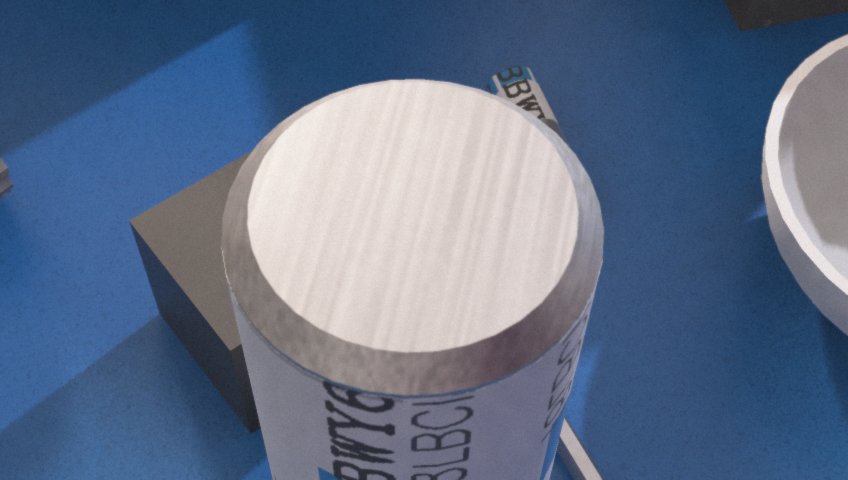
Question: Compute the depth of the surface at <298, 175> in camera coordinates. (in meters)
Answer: ~0.170 m

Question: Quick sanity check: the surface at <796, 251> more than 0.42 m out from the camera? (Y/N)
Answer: N

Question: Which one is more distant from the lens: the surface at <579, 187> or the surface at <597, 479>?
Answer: the surface at <597, 479>

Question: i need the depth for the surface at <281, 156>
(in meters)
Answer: ~0.172 m

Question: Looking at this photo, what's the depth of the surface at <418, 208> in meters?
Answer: ~0.167 m

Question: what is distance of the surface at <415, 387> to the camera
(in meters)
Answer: ~0.155 m

